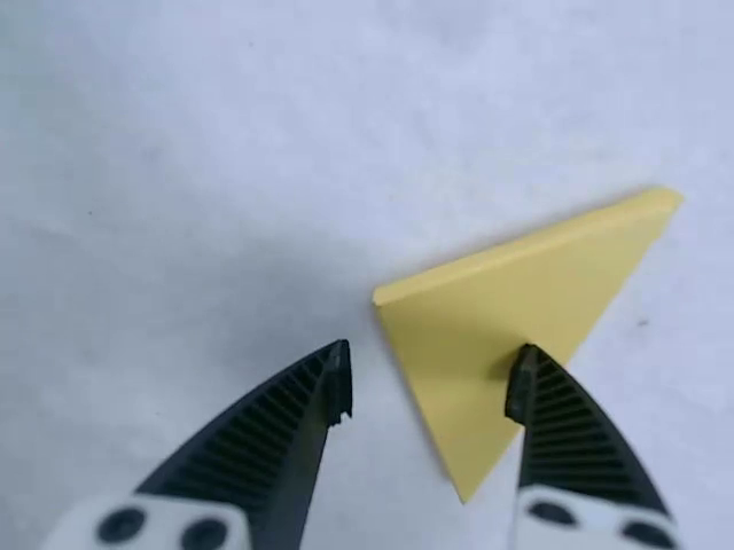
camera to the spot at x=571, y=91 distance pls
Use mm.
112 mm
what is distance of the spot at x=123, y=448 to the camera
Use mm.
165 mm
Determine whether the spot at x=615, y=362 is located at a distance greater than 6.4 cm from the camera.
yes
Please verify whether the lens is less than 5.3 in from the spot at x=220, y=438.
yes
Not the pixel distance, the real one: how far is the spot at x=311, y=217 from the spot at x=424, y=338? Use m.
0.043 m
